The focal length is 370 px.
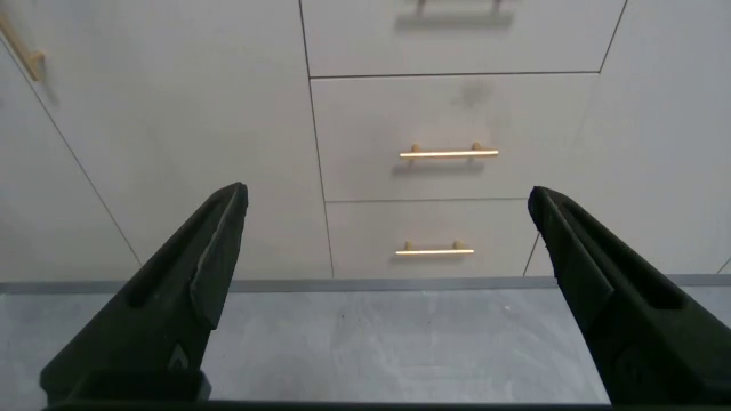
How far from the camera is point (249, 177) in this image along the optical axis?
2.098 ft

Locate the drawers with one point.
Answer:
[458, 136]
